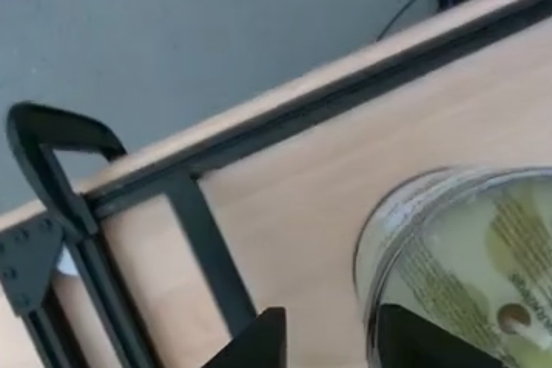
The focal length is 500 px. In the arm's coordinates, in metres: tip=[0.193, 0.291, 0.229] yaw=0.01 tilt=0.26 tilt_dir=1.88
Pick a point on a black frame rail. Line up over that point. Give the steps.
Black frame rail: at (324, 100)
Spot straight below the gripper: (326, 268)
Error right in the image ≈ -0.001 m
Error up in the image ≈ 0.062 m
Image right, in the arm's axes = (cos(yaw), sin(yaw)) = (cos(0.01), sin(0.01)) = (1.000, 0.010)
Image up, in the arm's axes = (-sin(yaw), cos(yaw)) = (-0.010, 1.000)
Move = error right * image right + error up * image up = -0.001 * (1.000, 0.010) + 0.062 * (-0.010, 1.000) = (-0.002, 0.062) m
New position = tip + move = (0.193, 0.291) + (-0.002, 0.062) = (0.191, 0.353) m
Length of the move = sqrt((-0.002)^2 + 0.062^2) = 0.062 m
Lined up already (within 0.02 m)? 0.062 >= 0.02, so no
